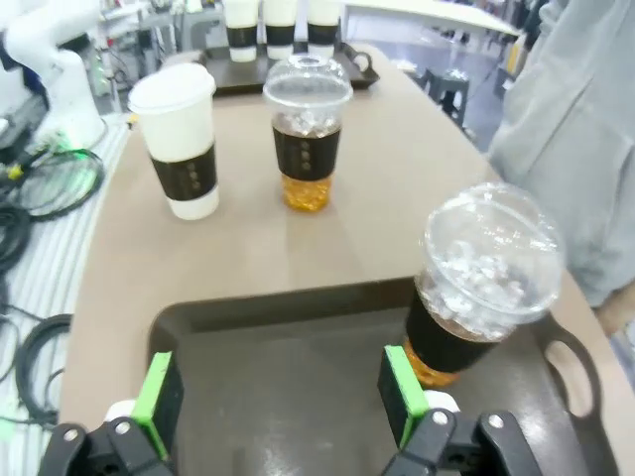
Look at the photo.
Along the camera's viewing axis, the spot at pixel [573, 154] is 41 centimeters out.
Looking at the spot at pixel [353, 254] and the tray located at [299, 377], the one further back is the spot at pixel [353, 254].
From where the picture was taken, the spot at pixel [272, 45] is about 77 centimeters away.
The depth of the spot at pixel [539, 111] exceeds that of the spot at pixel [114, 319] by 13 centimeters.
From where the picture was taken, the spot at pixel [551, 162] is about 45 centimeters away.
